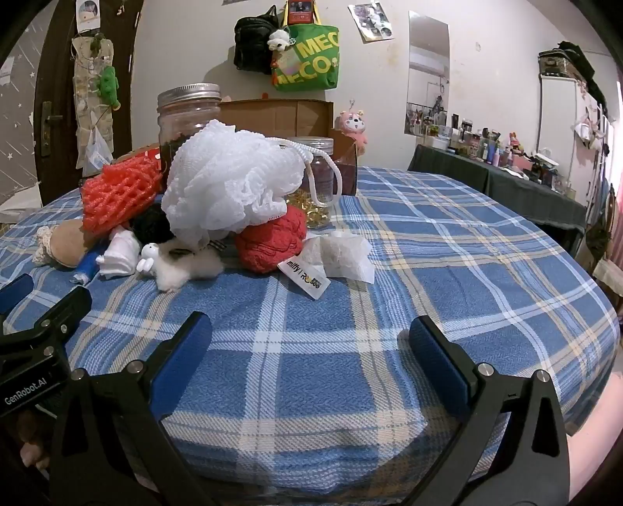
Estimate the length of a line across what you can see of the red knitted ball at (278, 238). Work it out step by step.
Actual size ≈ 5.1 cm
Opposite edges: (239, 259), (306, 224)
Size in the image = sqrt((306 - 239)^2 + (259 - 224)^2) = 76 px
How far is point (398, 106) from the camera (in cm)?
117.0
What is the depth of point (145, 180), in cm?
15.0
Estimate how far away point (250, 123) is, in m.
0.473
